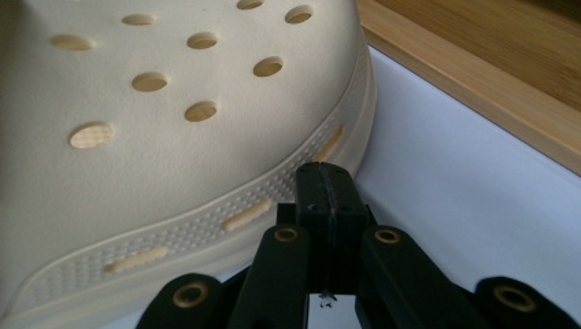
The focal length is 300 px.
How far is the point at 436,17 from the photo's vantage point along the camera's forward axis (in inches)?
6.57

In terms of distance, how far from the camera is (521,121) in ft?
0.426

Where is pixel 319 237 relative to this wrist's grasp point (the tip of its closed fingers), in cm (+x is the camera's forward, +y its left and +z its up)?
(-3.7, 0.1, -1.2)

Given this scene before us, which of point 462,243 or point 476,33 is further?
point 476,33

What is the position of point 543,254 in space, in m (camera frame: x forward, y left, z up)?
(0.114, -0.098, -0.035)

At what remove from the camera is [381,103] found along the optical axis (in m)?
0.153

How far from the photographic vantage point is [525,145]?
13.3 centimetres

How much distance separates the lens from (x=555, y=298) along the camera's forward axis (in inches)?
4.25

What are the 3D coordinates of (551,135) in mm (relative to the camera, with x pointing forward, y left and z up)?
(125, -110, 12)

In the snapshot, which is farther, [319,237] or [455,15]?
[455,15]

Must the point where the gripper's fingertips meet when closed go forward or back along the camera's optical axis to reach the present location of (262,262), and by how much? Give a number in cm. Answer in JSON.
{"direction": "back", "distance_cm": 5.1}

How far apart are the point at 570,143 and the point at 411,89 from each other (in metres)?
0.069

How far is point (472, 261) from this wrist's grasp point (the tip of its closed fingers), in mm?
71

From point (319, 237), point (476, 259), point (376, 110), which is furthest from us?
point (376, 110)

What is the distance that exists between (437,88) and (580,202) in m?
0.076

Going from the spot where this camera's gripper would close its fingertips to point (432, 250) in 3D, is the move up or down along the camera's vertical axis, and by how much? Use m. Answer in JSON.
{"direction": "down", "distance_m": 0.028}

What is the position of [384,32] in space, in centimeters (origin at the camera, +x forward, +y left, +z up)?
(16.3, -5.2, 7.3)

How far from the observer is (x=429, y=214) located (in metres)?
0.126

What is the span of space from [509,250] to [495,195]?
2.3 cm

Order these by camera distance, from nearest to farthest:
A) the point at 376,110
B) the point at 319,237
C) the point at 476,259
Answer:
the point at 319,237
the point at 476,259
the point at 376,110

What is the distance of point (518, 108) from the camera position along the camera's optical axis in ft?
0.431

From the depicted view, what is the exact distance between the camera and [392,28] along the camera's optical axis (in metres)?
0.164

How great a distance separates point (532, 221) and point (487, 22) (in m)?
0.109

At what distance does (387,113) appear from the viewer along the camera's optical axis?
150 millimetres

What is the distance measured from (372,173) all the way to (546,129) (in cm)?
7.4

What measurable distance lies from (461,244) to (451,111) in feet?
0.213

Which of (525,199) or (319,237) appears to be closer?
(319,237)
